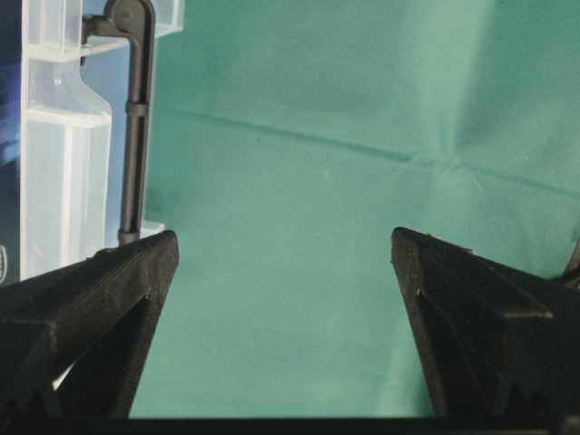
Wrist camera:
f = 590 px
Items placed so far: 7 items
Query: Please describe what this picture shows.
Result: The picture shows two dark gripper fingers above a creased surface, with a translucent plastic object that has a dark bar along its side at the upper left.
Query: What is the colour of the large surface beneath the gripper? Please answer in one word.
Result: Green
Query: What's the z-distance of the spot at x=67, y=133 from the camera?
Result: 19.1cm.
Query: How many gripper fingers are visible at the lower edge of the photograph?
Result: Two gripper fingers are visible.
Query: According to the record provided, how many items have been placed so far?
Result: 7 items
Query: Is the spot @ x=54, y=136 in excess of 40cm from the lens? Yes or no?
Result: no
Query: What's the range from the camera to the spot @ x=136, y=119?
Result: I'd say 25.2cm.
